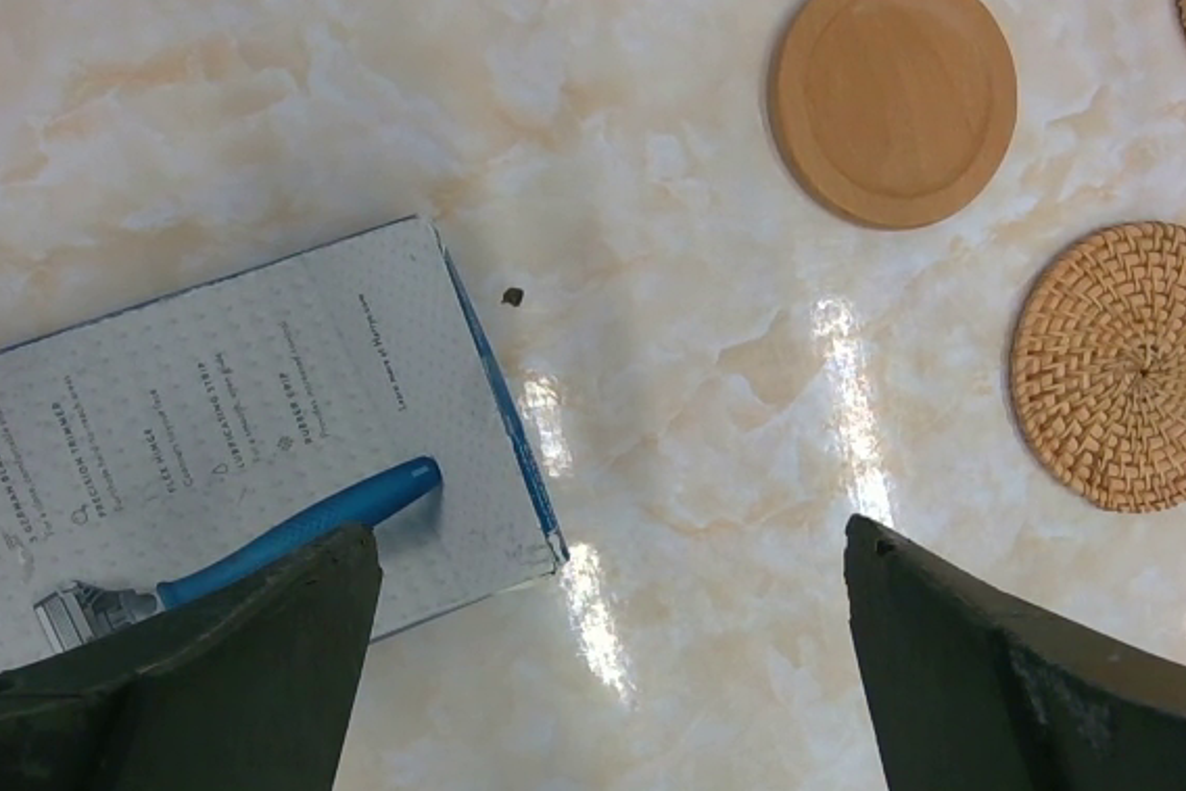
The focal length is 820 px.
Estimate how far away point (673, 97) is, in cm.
27.4
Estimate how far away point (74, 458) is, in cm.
22.3
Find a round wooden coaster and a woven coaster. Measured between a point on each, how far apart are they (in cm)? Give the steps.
Round wooden coaster: pixel (894, 80), depth ≈ 28.0 cm
Woven coaster: pixel (1136, 343), depth ≈ 30.0 cm
Gap in the image plane ≈ 13.2 cm
Depth gap = 30.0 - 28.0 = 2.0 cm
Straight-line distance = √(gap in the image plane² + depth gap²) = √(13.2² + 2.0²) = 13.4 cm
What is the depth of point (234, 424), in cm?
22.8
